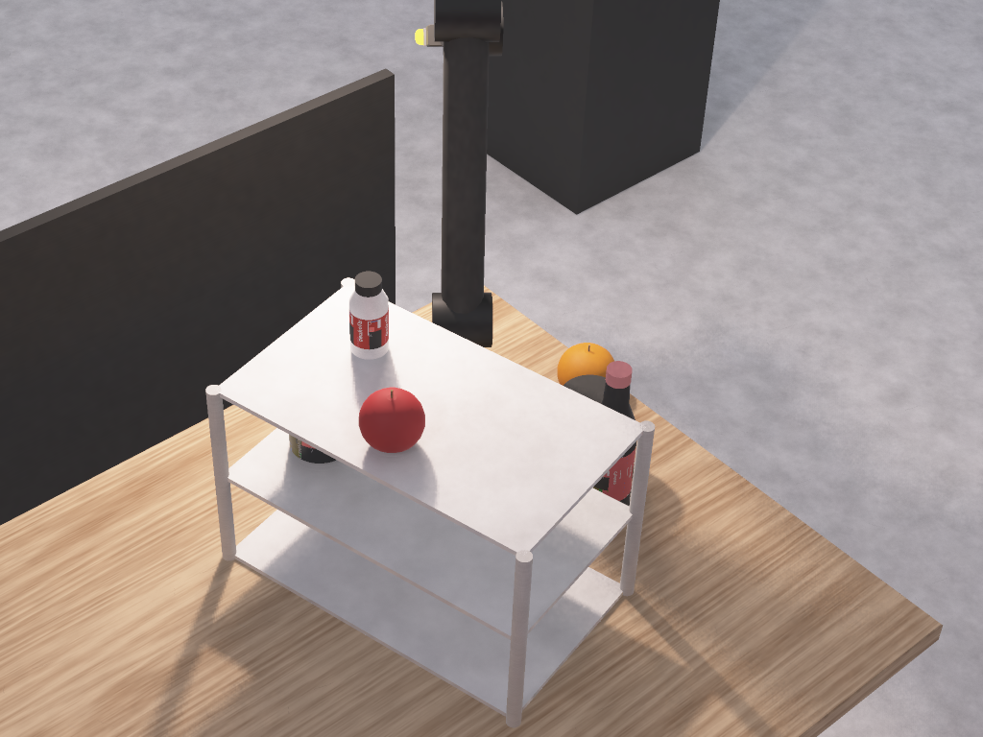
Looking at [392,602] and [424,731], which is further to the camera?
[392,602]

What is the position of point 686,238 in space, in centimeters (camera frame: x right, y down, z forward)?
(40.6, -27.0, 364.8)

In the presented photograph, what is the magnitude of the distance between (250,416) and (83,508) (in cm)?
25.5

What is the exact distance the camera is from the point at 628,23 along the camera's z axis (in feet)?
11.374

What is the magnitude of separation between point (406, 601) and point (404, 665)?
0.299ft

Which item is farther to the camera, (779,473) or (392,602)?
(779,473)

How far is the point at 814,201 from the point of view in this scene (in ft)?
12.347

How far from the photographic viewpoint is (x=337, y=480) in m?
2.026

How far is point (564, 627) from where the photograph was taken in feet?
6.701

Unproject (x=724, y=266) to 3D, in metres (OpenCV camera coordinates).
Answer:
(0.474, -0.208, 3.582)

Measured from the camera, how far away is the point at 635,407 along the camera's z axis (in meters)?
2.340

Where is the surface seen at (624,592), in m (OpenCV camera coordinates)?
(0.158, 0.266, 2.087)

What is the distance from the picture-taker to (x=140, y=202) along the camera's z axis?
7.524ft

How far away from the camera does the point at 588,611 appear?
81.16 inches

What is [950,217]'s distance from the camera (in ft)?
12.253

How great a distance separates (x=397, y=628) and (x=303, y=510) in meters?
0.180

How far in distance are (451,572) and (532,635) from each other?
16.4cm

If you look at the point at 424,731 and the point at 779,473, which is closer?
the point at 424,731

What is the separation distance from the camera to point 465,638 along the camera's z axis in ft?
6.643

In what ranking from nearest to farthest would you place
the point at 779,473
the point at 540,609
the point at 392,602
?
1. the point at 540,609
2. the point at 392,602
3. the point at 779,473

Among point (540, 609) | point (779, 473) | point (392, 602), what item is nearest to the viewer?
point (540, 609)

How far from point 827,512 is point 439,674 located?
126.0cm

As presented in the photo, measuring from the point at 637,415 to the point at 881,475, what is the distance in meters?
0.962
